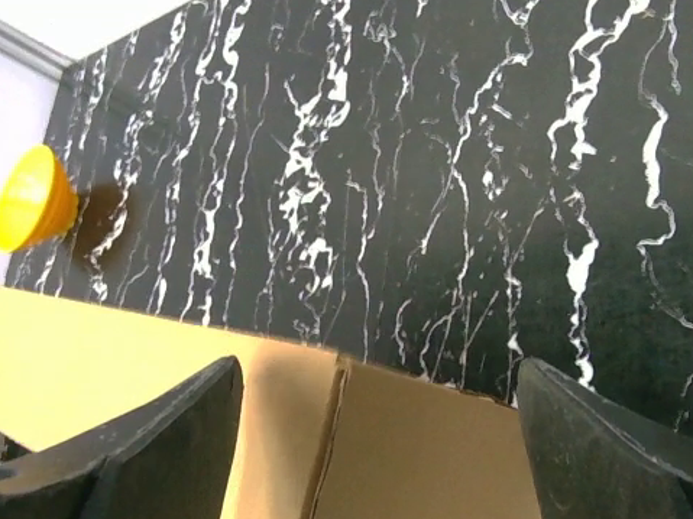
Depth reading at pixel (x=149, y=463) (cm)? Depth: 9.2 centimetres.
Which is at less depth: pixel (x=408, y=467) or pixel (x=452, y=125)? Pixel (x=408, y=467) is closer.
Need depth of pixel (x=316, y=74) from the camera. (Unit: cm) 47.7 centimetres from the camera.
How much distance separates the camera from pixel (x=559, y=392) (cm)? Pixel (x=559, y=392) sits about 11.2 centimetres away.
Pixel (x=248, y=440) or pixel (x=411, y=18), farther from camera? The farther one is pixel (x=411, y=18).
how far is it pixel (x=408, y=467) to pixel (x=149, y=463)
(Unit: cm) Somewhere around 9.3 centimetres.
